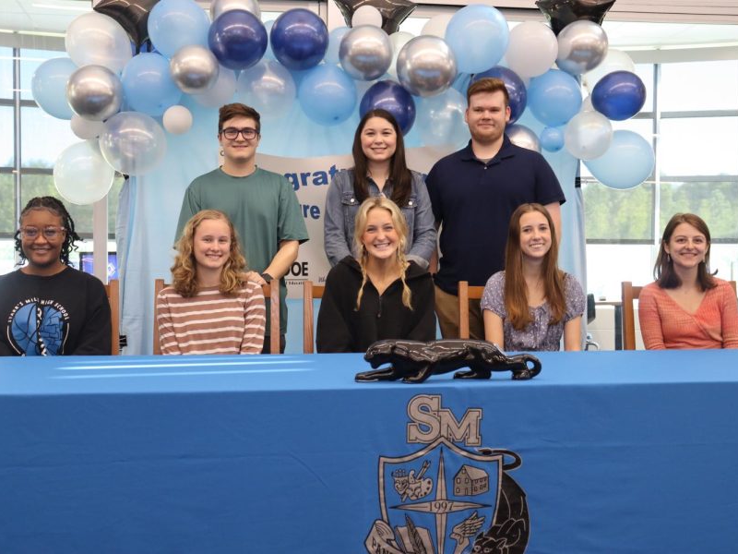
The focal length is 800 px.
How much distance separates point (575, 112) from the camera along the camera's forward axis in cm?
354

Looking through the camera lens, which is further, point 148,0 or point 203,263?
point 148,0

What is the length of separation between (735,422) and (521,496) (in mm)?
415

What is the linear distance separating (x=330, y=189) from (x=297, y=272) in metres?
0.63

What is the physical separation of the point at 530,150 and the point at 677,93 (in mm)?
1804

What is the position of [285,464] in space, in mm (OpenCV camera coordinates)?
(-142, 320, 1356)

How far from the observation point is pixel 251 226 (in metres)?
3.09

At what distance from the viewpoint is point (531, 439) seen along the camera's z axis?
141cm

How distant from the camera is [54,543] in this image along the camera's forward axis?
4.28ft

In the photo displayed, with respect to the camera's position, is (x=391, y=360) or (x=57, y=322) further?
(x=57, y=322)

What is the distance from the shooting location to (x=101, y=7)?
11.0ft

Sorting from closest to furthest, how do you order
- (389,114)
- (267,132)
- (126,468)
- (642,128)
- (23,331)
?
1. (126,468)
2. (23,331)
3. (389,114)
4. (267,132)
5. (642,128)

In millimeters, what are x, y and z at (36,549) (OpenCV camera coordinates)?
(-547, 448, 1299)

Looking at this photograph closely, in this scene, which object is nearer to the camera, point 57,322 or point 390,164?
point 57,322

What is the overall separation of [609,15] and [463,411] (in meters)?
3.53

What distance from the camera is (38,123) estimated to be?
4018mm

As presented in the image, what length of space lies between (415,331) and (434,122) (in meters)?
1.33

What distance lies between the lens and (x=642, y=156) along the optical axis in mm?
3566

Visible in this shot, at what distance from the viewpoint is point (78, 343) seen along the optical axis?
2.46 m

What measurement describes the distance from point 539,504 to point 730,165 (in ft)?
12.1

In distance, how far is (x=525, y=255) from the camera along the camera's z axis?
260cm

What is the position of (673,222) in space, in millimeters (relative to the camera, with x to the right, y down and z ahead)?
(1024, -181, 2697)

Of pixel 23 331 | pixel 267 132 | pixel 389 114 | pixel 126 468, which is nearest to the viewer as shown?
pixel 126 468
